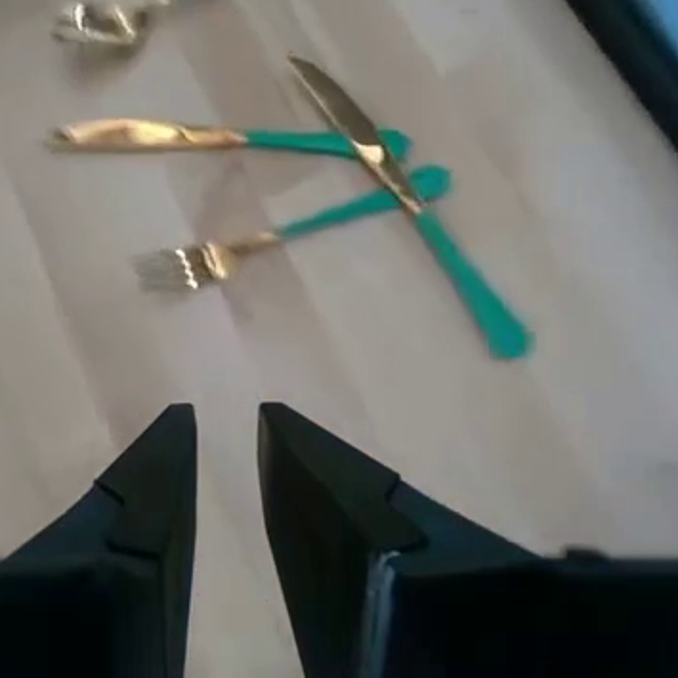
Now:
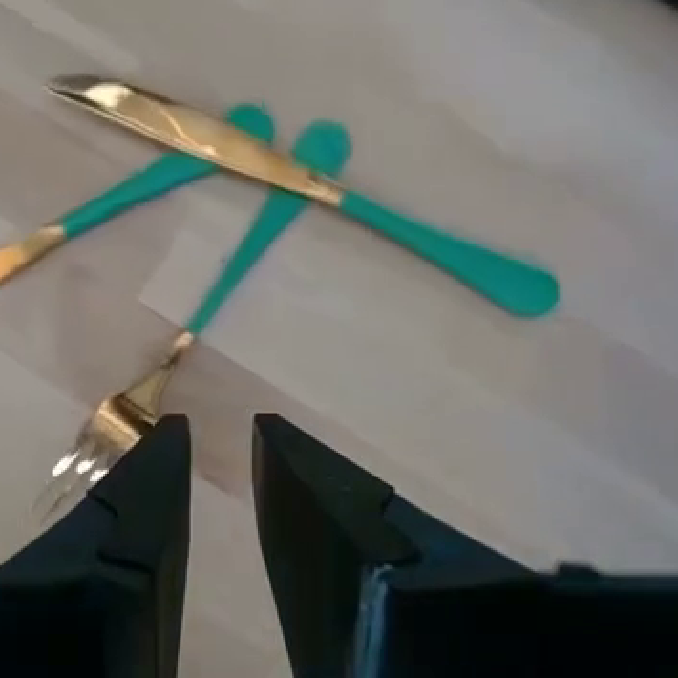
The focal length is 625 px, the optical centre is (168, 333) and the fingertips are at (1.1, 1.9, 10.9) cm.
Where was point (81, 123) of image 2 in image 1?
[292, 89]
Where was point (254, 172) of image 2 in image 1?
[377, 170]
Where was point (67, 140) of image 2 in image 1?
[278, 94]
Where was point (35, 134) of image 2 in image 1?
[262, 82]
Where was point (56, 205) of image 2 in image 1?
[248, 122]
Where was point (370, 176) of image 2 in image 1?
[449, 211]
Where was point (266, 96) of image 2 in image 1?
[414, 134]
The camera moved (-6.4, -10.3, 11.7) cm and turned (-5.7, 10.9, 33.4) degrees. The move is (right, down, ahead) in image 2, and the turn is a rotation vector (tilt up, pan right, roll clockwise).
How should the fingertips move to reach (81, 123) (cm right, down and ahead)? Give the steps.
Match in image 1: (292, 89)
Lens distortion: small
With the camera's turn undone = (292, 89) rotated by (5.7, -10.9, -33.4) degrees = (1, 21)
Parallax in y = 21 - 123 = -102 px
Pixels from centre = 21 - 333 = -312 px
Depth = (focal length * move down - pixels from centre * move ahead) / parallax = (625 * (-10.3) - (-312) * 11.7) / (-102) = (-6437.5 - (-3650.4)) / (-102) = -2787.1 / (-102) = 27.3 cm
Right of the camera = (x - centre x) * depth / focal length = (81 - 168) * 27.3 / 625 = -3.8 cm
Down from the camera = (y - centre y) * depth / focal length = (123 - 333) * 27.3 / 625 = -9.2 cm
From the fingertips = (right, down, depth) - fingertips = (-3.8, -9.2, 27.3) - (1.1, 1.9, 10.9) = (-4.9, -11.1, 16.4) cm
Between the fingers? no
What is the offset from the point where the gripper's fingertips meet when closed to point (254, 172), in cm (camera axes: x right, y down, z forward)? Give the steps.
Match in image 1: (377, 170)
Lens distortion: small
With the camera's turn undone = (377, 170) rotated by (5.7, -10.9, -33.4) degrees = (122, 54)
Parallax in x = 122 - 254 = -132 px
Pixels from centre = 122 - 168 = -46 px
Depth = (focal length * move right - pixels from centre * move ahead) / parallax = (625 * (-6.4) - (-46) * 11.7) / (-132) = (-4000 - (-538.2)) / (-132) = -3461.8 / (-132) = 26.2 cm
Right of the camera = (x - centre x) * depth / focal length = (254 - 168) * 26.2 / 625 = 3.6 cm
Down from the camera = (y - centre y) * depth / focal length = (172 - 333) * 26.2 / 625 = -6.7 cm
From the fingertips = (right, down, depth) - fingertips = (3.6, -6.7, 26.2) - (1.1, 1.9, 10.9) = (2.5, -8.6, 15.3) cm
Between the fingers? no
